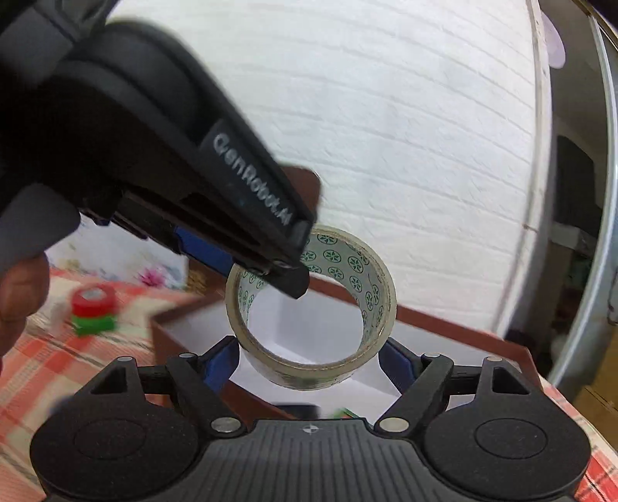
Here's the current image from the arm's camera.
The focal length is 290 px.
Q: Where in the image can you see the open maroon box? Answer "unknown" if you can't see it.
A: <443, 329>
